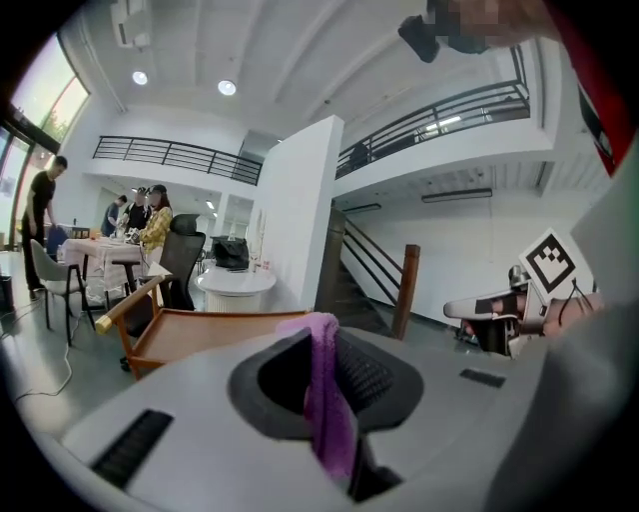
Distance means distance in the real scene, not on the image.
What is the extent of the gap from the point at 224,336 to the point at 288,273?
2.275 feet

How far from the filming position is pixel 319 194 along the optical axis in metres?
0.87

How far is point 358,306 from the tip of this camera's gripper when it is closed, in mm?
2077

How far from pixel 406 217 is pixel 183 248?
3.64 metres

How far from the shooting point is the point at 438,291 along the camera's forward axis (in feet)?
7.54

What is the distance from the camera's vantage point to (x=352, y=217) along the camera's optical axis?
168.31 inches

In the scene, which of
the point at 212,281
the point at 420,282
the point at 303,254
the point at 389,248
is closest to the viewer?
the point at 212,281

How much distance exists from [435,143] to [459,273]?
2.08m

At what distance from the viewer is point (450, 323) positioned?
2.01 metres

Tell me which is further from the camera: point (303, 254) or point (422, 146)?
point (422, 146)

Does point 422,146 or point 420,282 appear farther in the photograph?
point 420,282

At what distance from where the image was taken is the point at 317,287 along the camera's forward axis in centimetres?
90.2

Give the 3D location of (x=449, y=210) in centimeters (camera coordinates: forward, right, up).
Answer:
(223.7, 240.7, 84.6)

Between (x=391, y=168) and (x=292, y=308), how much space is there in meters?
2.36

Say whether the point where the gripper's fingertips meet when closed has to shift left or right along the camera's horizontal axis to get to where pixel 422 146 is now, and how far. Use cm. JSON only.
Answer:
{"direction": "right", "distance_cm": 139.8}

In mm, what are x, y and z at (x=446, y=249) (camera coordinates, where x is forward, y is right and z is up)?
(2264, 2289, 116)

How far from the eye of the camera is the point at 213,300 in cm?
63.5

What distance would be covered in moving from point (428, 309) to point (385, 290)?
1.31 m

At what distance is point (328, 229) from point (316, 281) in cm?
32.7

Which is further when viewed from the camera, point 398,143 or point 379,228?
point 379,228

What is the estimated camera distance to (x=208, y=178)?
3284mm

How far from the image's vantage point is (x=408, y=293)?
1.64 m

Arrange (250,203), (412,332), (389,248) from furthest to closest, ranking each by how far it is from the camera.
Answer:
(250,203)
(389,248)
(412,332)

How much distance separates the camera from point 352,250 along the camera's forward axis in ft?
8.75

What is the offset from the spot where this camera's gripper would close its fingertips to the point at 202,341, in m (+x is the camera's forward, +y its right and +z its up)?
(0.225, -0.350, -0.195)

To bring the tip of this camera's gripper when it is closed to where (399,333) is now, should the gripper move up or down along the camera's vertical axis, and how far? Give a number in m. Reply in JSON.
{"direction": "down", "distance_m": 0.900}

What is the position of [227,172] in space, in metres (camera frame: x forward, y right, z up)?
(3.655, -2.719, 2.433)
